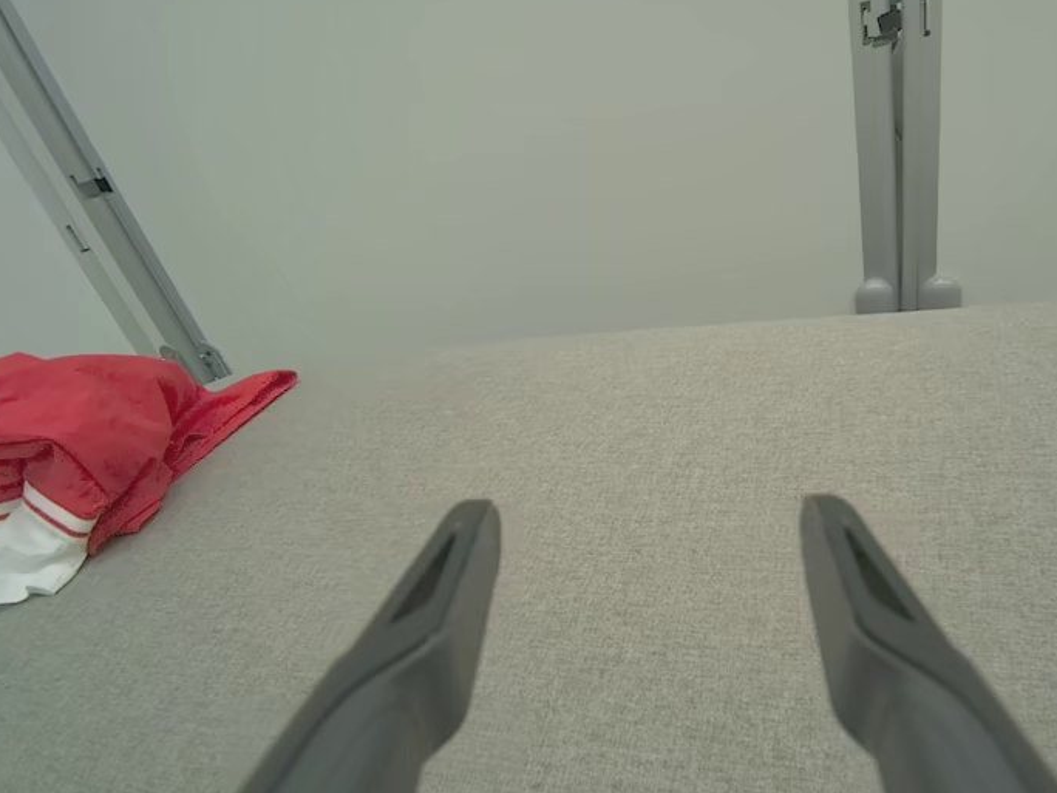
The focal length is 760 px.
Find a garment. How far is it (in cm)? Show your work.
Location: (76, 433)
Edge pixels: (1, 358), (148, 518)
Size in pixels = √((148 - 1)² + (518 - 358)²) = 217 px
Real size ≈ 13.1 cm
Distance = focal length · real size / size in pixels = 760 · 13.1 / 217 = 45.9 cm
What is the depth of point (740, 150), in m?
0.777
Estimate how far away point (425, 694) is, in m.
0.079
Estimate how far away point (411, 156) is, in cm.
88.3
